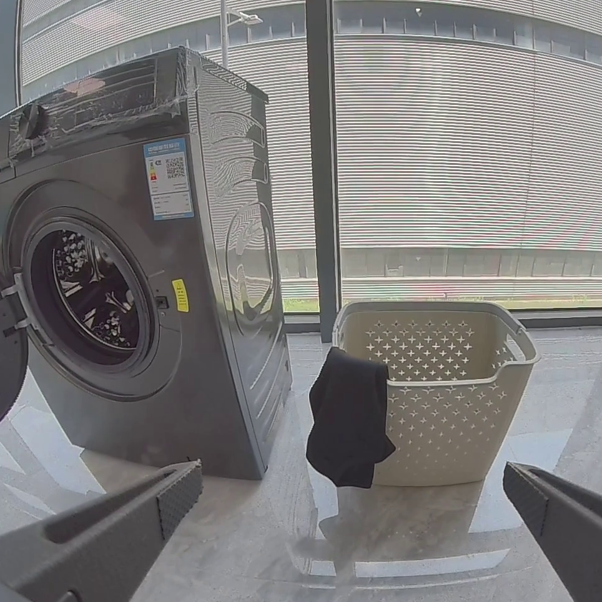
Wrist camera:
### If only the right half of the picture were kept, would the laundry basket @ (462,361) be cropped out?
No.

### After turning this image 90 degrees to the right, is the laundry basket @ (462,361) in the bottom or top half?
Bottom.

